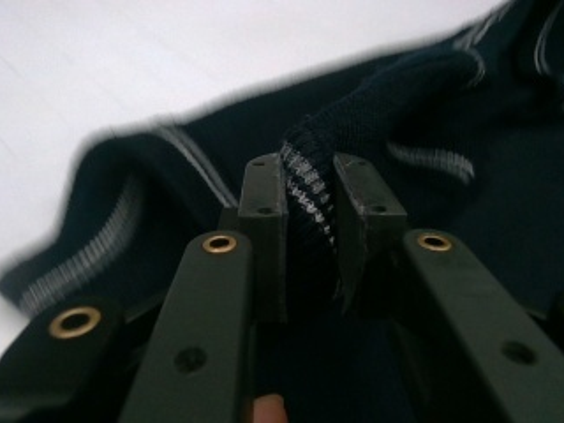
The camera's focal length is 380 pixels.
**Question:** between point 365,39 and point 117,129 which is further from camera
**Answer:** point 365,39

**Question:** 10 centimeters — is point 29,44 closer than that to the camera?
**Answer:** no

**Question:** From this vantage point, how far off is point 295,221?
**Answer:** 10.4 centimeters

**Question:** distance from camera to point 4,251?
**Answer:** 14.3 centimeters

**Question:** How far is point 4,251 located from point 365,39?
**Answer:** 28.3 centimeters

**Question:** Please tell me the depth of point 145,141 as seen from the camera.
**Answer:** 14.8 centimeters

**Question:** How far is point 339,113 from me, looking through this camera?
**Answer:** 13.1 centimeters

